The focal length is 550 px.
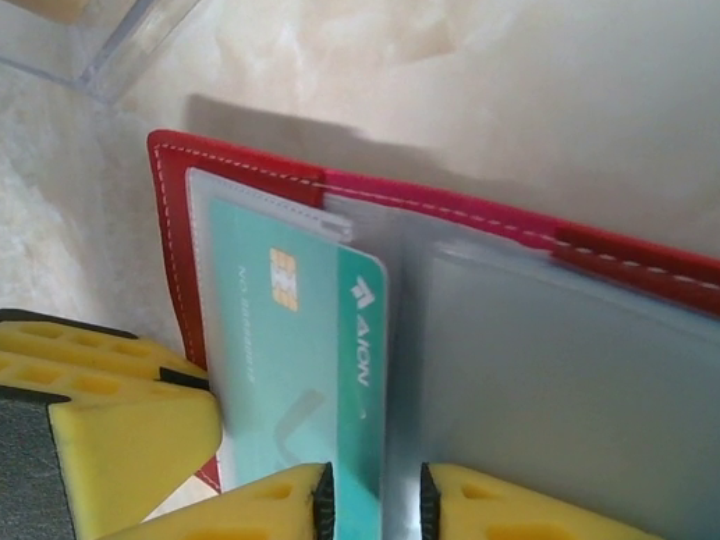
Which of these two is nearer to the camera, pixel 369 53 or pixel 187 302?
pixel 369 53

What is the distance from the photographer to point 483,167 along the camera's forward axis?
0.083 metres

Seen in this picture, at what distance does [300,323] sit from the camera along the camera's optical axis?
0.105 meters

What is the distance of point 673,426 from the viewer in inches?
2.75

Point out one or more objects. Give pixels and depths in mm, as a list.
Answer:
- teal card (284, 362): 111 mm

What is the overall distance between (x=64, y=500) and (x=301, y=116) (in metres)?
0.090

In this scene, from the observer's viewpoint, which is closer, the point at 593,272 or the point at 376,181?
the point at 593,272

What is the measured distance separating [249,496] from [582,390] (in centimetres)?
5.0

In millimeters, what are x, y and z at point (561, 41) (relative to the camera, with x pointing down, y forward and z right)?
(-30, 71, 26)

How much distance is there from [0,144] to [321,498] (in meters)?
0.263

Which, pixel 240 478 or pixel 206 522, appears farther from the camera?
pixel 240 478

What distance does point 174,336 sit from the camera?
170mm

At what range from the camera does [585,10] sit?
0.225ft

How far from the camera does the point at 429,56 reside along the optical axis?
0.283 feet

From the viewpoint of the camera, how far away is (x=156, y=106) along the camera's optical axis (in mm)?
151

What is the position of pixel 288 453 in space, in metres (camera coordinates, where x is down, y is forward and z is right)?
(0.040, 0.119, -0.015)

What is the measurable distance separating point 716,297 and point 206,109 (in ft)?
0.374

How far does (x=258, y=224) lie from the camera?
0.348ft
